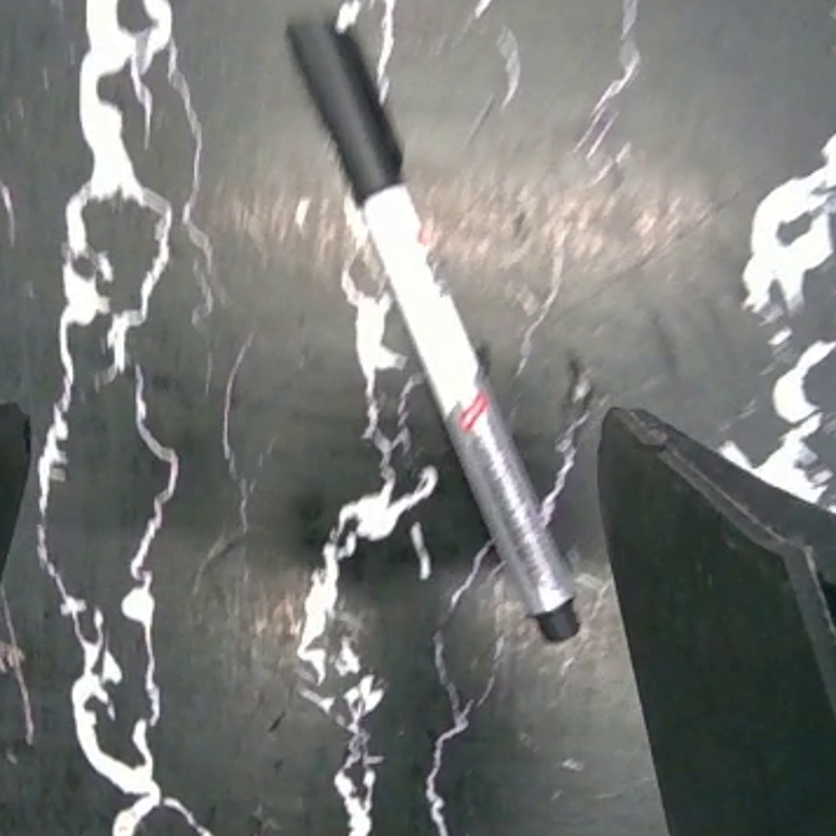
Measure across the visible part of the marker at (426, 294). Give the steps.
True size ≈ 14.5 cm
Edge pixels: (315, 22), (567, 637)
Apparent size = √((567 − 315)² + (637 − 22)²) = 665 px
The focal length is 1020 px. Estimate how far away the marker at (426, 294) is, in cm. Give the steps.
Distance = focal length × true size / apparent size = 1020 × 14.5 / 665 = 22.2 cm
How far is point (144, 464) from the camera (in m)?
0.23
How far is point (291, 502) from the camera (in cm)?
22.3
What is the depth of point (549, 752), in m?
0.22
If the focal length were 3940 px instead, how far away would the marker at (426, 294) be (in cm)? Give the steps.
Distance = focal length × true size / apparent size = 3940 × 14.5 / 665 = 85.9 cm
